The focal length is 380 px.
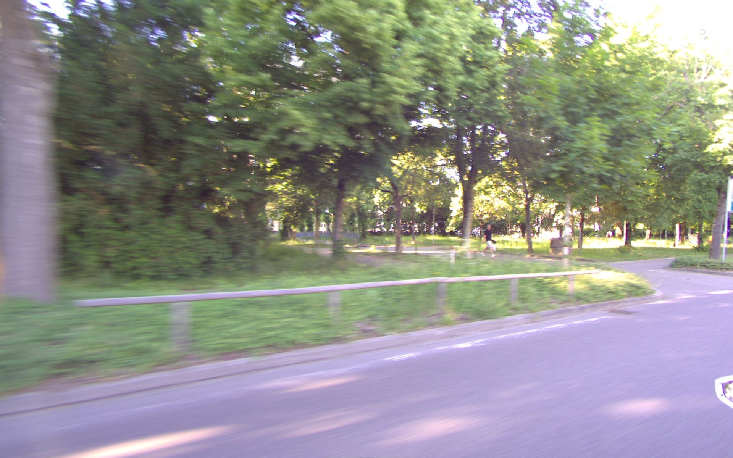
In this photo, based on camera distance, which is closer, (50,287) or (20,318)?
(20,318)

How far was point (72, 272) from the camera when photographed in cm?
920

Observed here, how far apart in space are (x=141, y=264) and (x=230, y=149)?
357 cm

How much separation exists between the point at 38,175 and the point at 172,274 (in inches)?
213

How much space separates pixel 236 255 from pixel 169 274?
2083mm

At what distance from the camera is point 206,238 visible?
11.1 meters

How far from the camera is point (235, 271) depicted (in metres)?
10.9

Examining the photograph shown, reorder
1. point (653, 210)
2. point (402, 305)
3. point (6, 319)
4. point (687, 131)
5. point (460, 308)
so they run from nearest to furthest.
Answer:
point (6, 319), point (460, 308), point (402, 305), point (687, 131), point (653, 210)

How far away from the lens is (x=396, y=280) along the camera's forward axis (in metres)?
8.23

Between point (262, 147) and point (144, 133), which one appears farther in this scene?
point (144, 133)

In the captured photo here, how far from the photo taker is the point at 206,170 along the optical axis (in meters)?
9.27

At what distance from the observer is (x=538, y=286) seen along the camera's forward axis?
29.1ft

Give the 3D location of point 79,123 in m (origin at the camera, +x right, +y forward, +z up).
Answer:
(-5.99, 7.78, 2.15)

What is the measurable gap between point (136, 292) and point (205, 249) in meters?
1.86

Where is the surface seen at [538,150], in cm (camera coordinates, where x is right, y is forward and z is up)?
(530, 1174, 245)

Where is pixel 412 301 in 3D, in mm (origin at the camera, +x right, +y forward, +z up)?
(820, 7047, -1258)

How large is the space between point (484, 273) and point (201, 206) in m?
7.90

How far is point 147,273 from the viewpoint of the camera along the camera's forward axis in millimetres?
9174

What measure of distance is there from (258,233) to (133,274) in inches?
144

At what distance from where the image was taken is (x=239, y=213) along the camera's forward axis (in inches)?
422

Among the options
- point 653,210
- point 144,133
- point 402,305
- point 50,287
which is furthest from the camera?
point 653,210

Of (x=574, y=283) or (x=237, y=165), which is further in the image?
(x=237, y=165)

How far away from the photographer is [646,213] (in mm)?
23695
